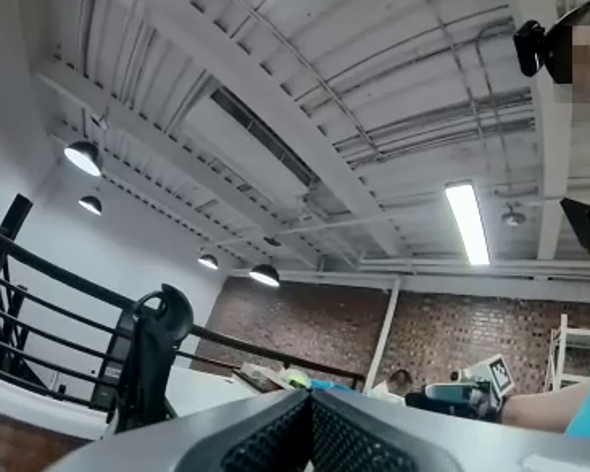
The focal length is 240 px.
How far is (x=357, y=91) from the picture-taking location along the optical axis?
6.473 ft

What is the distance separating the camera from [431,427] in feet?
0.192

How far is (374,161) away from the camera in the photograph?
8.237 feet

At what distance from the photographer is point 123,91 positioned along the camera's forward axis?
2.544 metres

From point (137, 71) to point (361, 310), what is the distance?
4.249 m

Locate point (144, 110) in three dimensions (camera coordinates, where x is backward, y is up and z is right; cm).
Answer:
(-275.5, 164.7, -189.5)

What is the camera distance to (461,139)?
1955mm

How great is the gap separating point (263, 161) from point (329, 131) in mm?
816

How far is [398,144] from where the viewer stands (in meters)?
2.257

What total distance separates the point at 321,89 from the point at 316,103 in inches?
6.00

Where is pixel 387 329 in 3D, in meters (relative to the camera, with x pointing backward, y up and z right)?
(-3.061, -1.269, 1.284)

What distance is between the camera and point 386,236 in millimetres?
3138

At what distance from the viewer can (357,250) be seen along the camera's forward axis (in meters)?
3.827

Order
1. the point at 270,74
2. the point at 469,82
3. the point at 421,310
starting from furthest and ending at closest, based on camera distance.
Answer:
1. the point at 421,310
2. the point at 270,74
3. the point at 469,82

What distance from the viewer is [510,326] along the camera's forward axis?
218.5cm

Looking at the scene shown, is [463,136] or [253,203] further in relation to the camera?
[253,203]

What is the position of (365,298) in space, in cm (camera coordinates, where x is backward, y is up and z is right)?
(-357.6, -95.4, 108.4)

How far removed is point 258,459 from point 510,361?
3.351 m

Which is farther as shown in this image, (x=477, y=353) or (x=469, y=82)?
(x=477, y=353)

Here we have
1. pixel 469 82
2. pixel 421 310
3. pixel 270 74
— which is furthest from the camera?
pixel 421 310

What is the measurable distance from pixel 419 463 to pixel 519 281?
3.699 metres

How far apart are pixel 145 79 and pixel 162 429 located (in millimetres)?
3401

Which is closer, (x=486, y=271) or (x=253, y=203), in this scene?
(x=486, y=271)
